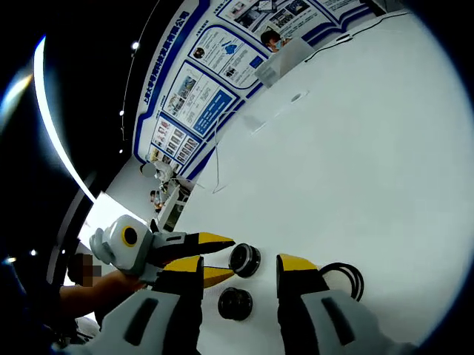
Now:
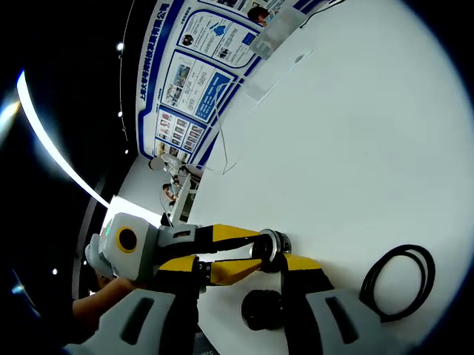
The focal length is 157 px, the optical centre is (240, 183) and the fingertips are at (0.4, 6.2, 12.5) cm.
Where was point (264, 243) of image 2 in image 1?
[240, 253]
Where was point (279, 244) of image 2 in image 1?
[251, 254]
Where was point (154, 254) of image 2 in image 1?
[148, 253]
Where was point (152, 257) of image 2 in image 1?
[146, 255]
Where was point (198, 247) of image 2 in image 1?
[186, 249]
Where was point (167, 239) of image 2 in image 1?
[160, 241]
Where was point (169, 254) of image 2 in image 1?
[161, 255]
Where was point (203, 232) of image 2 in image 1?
[191, 238]
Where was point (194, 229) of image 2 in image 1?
[184, 235]
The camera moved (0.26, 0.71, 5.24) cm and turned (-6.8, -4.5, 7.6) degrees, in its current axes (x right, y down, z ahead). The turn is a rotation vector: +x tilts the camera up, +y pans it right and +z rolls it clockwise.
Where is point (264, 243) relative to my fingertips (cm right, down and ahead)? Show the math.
In image 1: (240, 253)
Lens distortion: too large to triangulate
Estimated depth ≈ 13.3 cm
Right of the camera ≈ 2.2 cm
Down from the camera ≈ 5.5 cm
From the fingertips = (right, down, depth) - fingertips = (2.2, 5.5, 13.3) - (0.4, 6.2, 12.5) = (1.8, -0.7, 0.8) cm
Between the fingers? maybe
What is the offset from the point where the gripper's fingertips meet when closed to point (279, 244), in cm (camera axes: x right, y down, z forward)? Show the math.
In image 1: (251, 254)
Lens distortion: too large to triangulate
Estimated depth ≈ 12.3 cm
Right of the camera ≈ 3.3 cm
Down from the camera ≈ 5.2 cm
From the fingertips = (right, down, depth) - fingertips = (3.3, 5.2, 12.3) - (0.4, 6.2, 12.5) = (2.9, -1.0, -0.2) cm
Between the fingers? maybe
